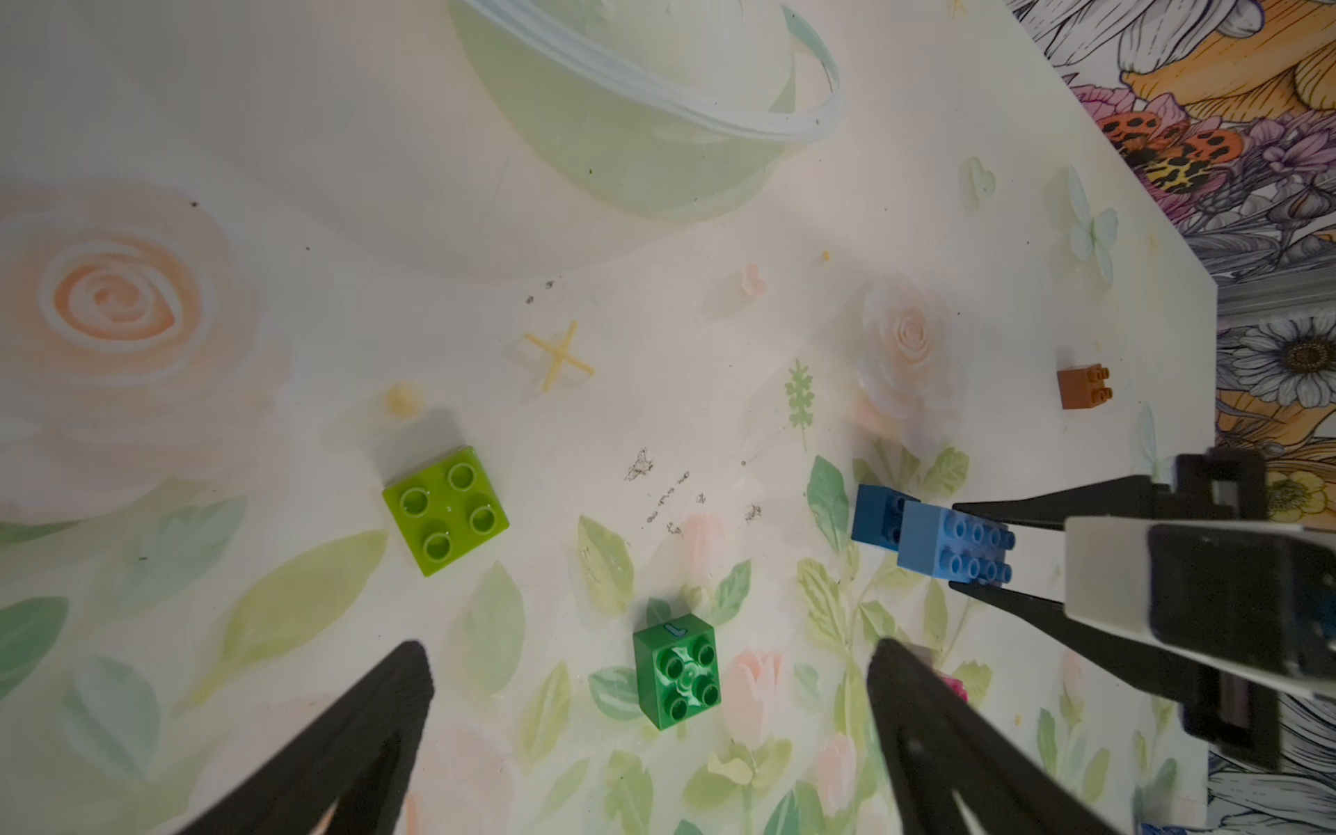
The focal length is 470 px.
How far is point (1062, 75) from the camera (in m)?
0.460
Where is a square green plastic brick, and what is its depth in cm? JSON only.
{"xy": [676, 676], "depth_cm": 19.6}
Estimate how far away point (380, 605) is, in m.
0.169
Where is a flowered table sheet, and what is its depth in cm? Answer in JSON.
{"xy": [290, 346], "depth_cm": 16.2}
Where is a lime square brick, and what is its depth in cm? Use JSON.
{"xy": [443, 509], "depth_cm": 16.3}
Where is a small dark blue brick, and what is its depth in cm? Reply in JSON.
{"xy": [875, 516], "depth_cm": 27.1}
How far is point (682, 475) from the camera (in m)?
0.230
